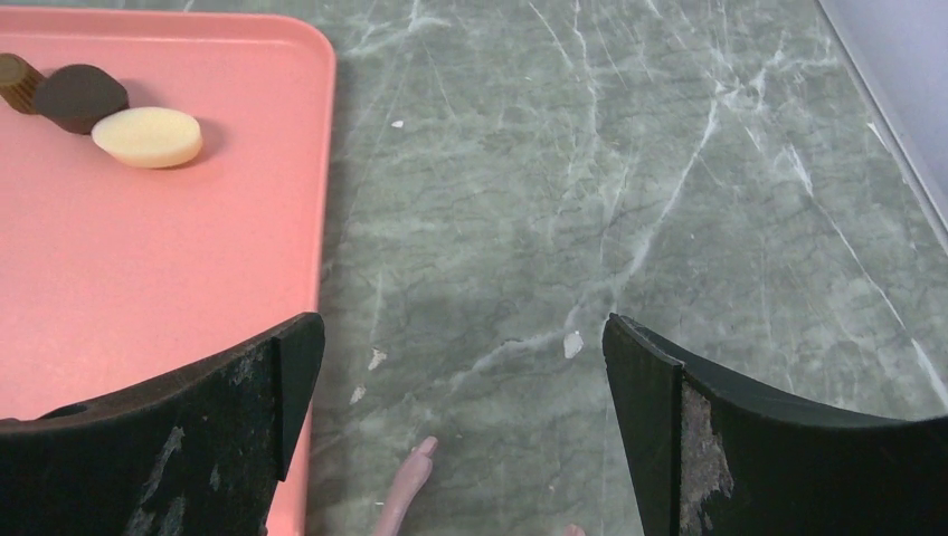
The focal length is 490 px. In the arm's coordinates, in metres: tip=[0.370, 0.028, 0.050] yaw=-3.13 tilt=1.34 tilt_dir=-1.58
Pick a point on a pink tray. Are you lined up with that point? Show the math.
Pink tray: at (159, 261)
Spot straight below the gripper: (460, 365)
Error right in the picture ≈ -0.123 m
Error up in the picture ≈ 0.037 m
Picture right, in the arm's axes = (cos(yaw), sin(yaw)) = (cos(-3.13), sin(-3.13)) = (-1.000, -0.012)
Picture up, in the arm's axes = (-sin(yaw), cos(yaw)) = (0.012, -1.000)
Move = error right × picture right + error up × picture up = -0.123 × (-1.000, -0.012) + 0.037 × (0.012, -1.000) = (0.123, -0.036) m
Goal = tip + move = (0.370, 0.028) + (0.123, -0.036) = (0.493, -0.008) m
Length of the move = √(0.123² + (-0.036)²) = 0.128 m
Lined up (within 0.02 m)? 0.128 ≥ 0.02, so no
